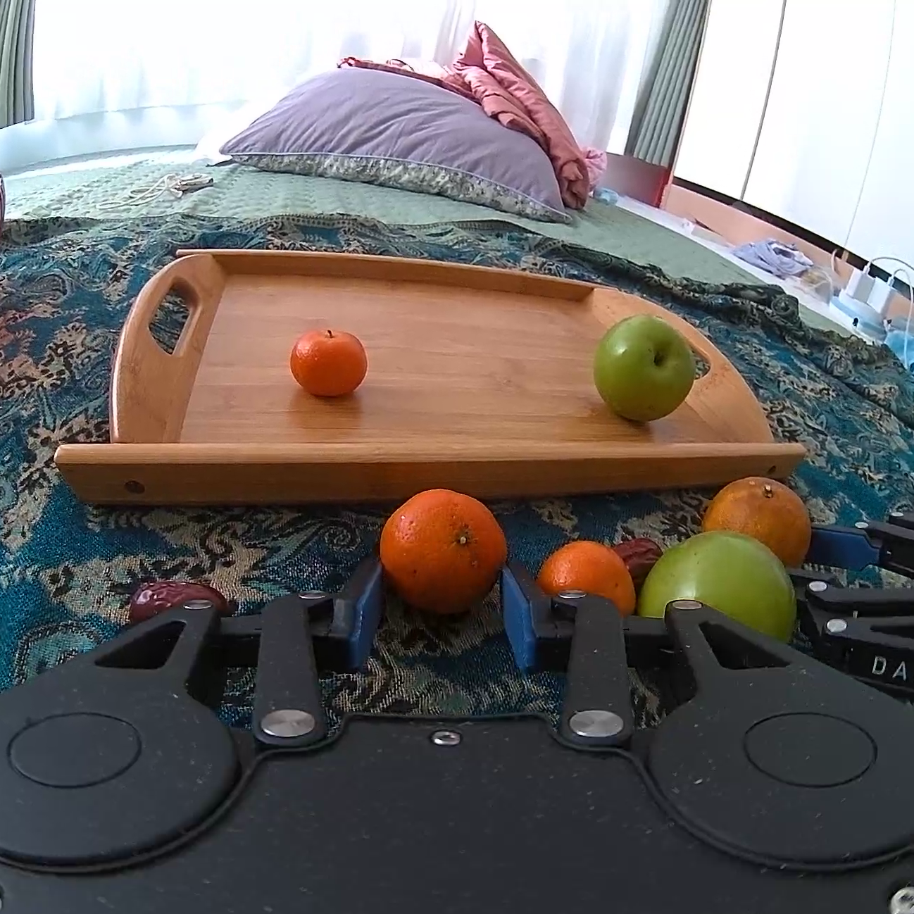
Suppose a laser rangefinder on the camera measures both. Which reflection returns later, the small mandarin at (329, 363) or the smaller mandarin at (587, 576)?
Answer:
the small mandarin
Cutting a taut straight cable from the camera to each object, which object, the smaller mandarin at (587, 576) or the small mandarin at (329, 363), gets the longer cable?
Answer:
the small mandarin
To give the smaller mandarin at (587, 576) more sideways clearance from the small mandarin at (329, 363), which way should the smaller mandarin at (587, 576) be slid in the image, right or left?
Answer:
right
